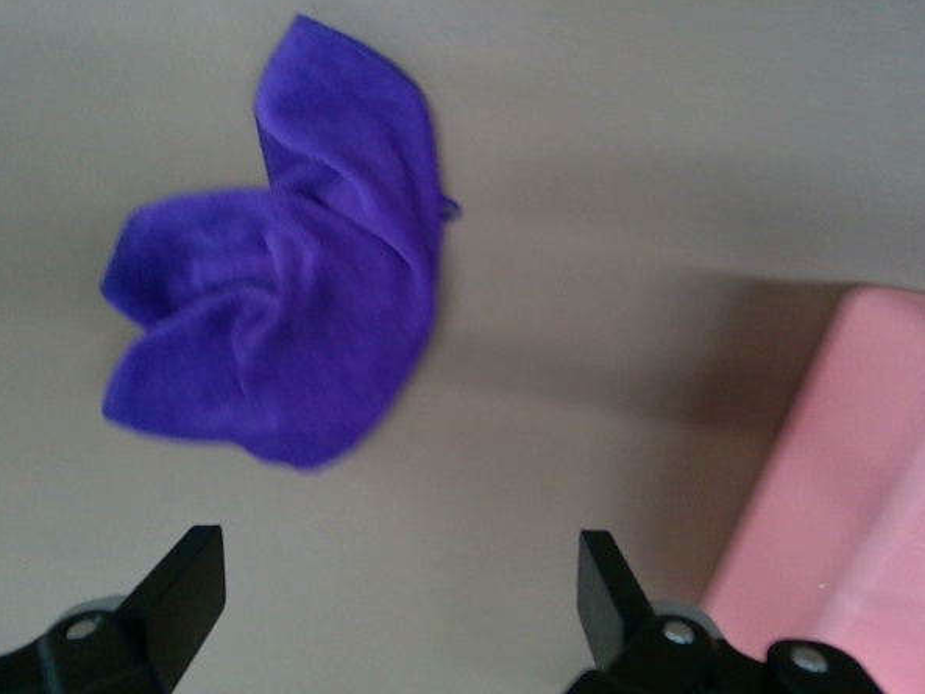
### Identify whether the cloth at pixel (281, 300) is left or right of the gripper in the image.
Left

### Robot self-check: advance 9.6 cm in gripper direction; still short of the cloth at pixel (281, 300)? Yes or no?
Yes

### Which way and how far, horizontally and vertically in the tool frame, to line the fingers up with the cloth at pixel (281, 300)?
Left: 7.0 cm, then up: 5.5 cm

